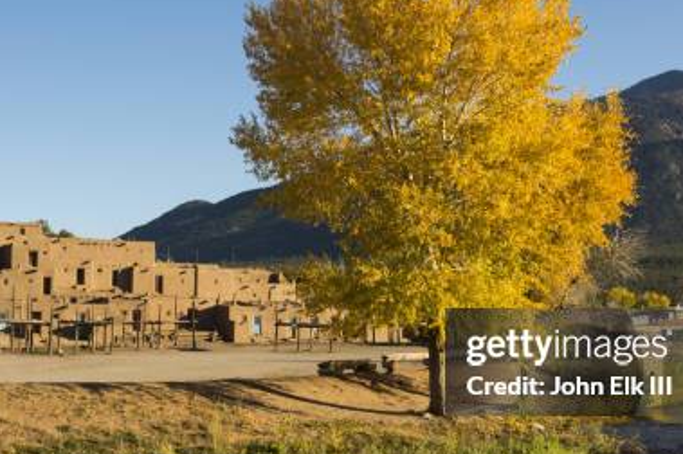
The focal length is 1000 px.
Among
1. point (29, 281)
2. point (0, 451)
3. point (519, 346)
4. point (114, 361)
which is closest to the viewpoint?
point (0, 451)

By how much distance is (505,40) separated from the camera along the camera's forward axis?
23.1 m

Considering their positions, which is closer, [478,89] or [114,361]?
[478,89]

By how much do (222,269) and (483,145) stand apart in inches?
2306

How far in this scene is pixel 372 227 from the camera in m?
23.7

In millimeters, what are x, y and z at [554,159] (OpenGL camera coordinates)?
(4925, 1565, -23265)

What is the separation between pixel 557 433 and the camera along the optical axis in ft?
86.3

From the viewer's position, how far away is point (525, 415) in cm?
2916

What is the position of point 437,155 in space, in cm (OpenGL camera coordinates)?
(221, 165, -2326)

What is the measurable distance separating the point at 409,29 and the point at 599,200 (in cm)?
950

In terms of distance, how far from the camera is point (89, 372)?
38946 millimetres

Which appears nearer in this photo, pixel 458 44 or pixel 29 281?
pixel 458 44

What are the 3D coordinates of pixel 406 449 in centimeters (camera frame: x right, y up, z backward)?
(145, -496, -2234)

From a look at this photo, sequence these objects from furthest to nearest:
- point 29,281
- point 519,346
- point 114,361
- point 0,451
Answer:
point 29,281 > point 114,361 > point 519,346 > point 0,451

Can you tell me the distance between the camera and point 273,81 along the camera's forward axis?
80.7 feet

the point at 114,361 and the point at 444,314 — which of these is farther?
the point at 114,361

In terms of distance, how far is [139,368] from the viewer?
41781 millimetres

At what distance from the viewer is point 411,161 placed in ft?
77.2

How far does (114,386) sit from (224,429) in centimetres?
467

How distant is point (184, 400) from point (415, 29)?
11224mm

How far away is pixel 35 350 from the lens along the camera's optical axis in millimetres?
56746

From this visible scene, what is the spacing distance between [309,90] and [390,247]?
425 cm

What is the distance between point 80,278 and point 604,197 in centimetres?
5161
